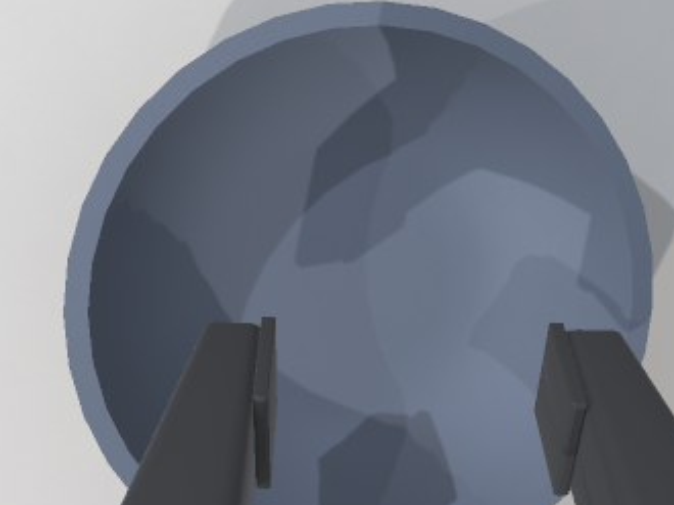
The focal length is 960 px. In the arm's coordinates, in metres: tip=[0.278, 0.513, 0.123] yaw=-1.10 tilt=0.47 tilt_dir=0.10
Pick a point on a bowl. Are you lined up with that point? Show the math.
Bowl: pixel (370, 270)
Where the gripper would land: (368, 317)
Gap right in the picture ≈ 0.000 m
Gap up in the picture ≈ 0.007 m
Picture right, in the arm's axes = (cos(yaw), sin(yaw)) = (cos(-1.10), sin(-1.10)) = (0.454, -0.891)
Picture up, in the arm's axes = (-sin(yaw), cos(yaw)) = (0.891, 0.454)
Move = gap right × picture right + gap up × picture up = 0.000 × (0.454, -0.891) + 0.007 × (0.891, 0.454) = (0.006, 0.003) m
New position = tip + move = (0.278, 0.513) + (0.006, 0.003) = (0.284, 0.516) m
Distance to move = √(0.006² + 0.003²) = 0.007 m
Lined up (within 0.02 m)? 0.007 < 0.02, so yes
